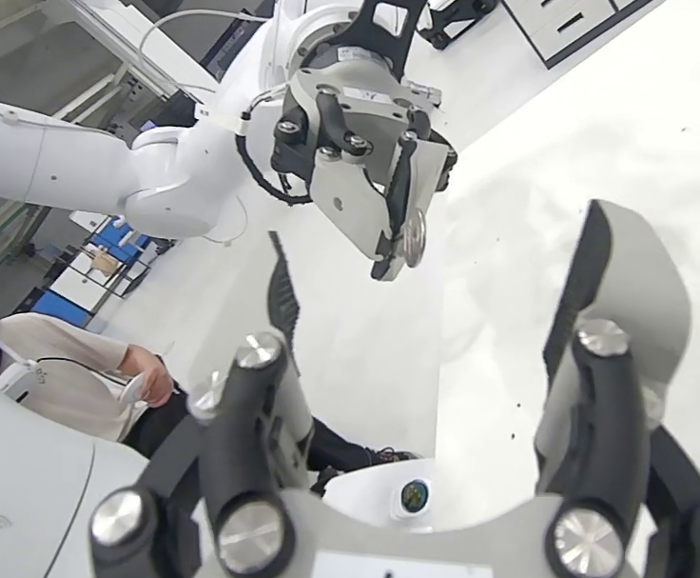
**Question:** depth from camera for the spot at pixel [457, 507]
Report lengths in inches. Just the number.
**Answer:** 11.7

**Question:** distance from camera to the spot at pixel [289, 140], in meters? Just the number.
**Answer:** 0.205

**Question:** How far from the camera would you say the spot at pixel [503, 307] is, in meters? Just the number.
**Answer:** 0.358

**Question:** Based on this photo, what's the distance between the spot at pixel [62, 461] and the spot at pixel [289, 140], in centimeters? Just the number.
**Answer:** 31.8

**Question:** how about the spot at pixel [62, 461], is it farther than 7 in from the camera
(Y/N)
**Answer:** Y

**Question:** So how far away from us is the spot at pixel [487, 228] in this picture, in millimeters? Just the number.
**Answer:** 433

